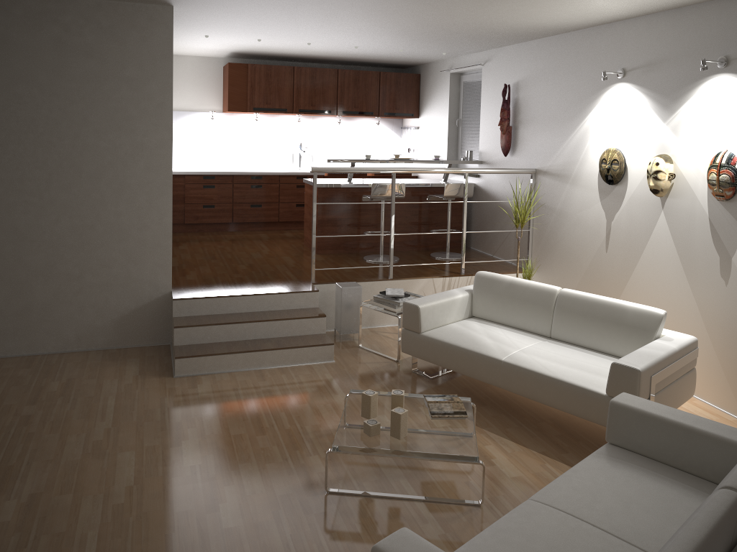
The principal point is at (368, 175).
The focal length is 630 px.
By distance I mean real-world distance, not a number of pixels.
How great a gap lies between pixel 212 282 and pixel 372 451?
285 cm

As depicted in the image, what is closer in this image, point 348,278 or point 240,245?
point 348,278

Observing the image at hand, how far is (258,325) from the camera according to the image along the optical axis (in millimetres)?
5023

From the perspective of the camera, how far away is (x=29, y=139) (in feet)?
15.9

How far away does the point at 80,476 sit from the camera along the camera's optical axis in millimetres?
3275

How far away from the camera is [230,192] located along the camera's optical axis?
27.2ft

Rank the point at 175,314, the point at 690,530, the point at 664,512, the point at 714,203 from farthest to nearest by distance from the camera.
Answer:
1. the point at 175,314
2. the point at 714,203
3. the point at 664,512
4. the point at 690,530

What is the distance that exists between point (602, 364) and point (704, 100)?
1.99m

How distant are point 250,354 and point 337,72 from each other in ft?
15.8

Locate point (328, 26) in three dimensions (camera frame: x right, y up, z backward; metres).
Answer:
(-0.38, 1.40, -5.93)

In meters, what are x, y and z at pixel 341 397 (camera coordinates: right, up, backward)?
(-0.19, -1.53, -4.33)

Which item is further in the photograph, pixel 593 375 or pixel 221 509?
pixel 593 375

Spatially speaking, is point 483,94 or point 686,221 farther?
point 483,94

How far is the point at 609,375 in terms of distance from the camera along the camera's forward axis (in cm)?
355

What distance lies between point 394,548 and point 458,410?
1680 millimetres

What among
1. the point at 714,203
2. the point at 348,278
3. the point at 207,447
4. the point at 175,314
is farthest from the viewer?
the point at 348,278

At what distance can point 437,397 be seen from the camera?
144 inches

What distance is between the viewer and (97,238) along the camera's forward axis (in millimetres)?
5053

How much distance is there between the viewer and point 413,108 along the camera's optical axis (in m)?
9.07

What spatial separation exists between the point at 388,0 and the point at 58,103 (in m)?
2.67

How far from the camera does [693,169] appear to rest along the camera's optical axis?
4513mm

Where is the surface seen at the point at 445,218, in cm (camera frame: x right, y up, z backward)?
(91, -51, -748)

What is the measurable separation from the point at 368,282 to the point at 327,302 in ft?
1.37
